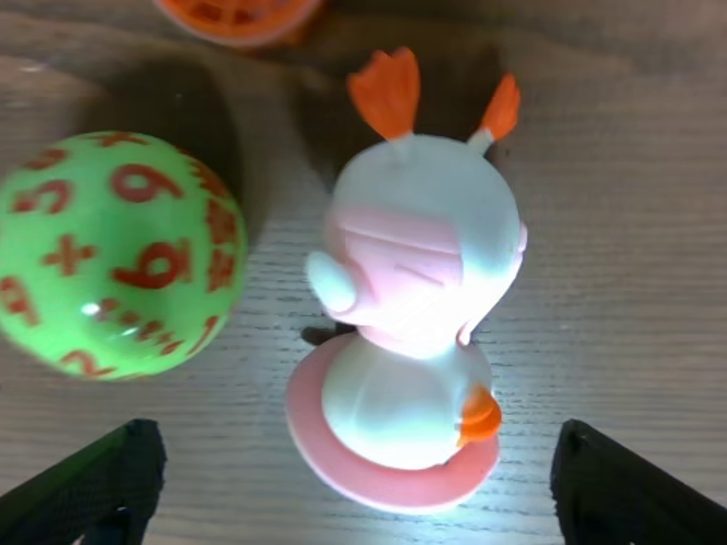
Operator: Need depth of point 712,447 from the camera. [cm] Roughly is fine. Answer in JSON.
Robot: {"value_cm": 19}
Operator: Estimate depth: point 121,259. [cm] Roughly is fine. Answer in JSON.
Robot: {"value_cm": 10}
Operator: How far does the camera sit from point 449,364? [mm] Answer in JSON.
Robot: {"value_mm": 133}
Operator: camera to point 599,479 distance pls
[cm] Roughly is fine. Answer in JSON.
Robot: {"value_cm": 7}
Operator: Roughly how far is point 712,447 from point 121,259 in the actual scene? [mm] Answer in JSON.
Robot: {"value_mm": 215}
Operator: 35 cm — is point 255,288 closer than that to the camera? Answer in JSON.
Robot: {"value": true}
